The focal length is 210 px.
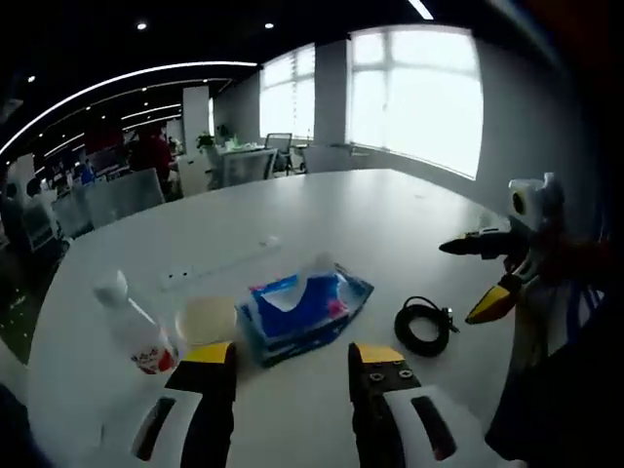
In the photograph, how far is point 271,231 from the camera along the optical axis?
1.725 ft

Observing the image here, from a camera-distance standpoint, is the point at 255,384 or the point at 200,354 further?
the point at 255,384

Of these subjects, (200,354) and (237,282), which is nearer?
(200,354)

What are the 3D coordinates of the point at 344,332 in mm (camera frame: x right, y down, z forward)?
(60, 127, 279)

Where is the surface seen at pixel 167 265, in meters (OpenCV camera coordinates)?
(-0.321, 0.047, 0.409)

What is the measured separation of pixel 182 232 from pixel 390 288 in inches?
22.06

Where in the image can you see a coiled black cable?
(421, 326)

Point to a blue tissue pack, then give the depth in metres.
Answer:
(304, 307), 0.270 metres

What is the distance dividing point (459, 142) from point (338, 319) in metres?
2.180

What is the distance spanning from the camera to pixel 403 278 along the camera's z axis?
1.212 ft

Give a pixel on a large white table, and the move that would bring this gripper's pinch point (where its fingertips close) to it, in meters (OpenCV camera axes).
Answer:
[390,214], offset (0.275, -0.147, 0.480)

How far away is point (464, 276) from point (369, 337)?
0.291 m

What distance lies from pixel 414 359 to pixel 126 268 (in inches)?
25.77

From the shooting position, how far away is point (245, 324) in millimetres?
293

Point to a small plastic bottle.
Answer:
(132,327)

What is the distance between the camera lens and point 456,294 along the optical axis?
31.7 cm

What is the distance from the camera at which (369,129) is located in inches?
90.67

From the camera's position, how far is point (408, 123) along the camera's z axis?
5.999ft

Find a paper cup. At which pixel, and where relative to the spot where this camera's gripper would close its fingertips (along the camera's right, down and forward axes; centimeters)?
[206, 320], offset (-11.3, 3.8, 9.0)

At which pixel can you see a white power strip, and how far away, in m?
(219, 265), 0.411 m

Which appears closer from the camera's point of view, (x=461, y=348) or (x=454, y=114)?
(x=461, y=348)

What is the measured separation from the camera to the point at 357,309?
1.004 feet

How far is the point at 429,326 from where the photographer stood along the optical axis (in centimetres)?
27.1
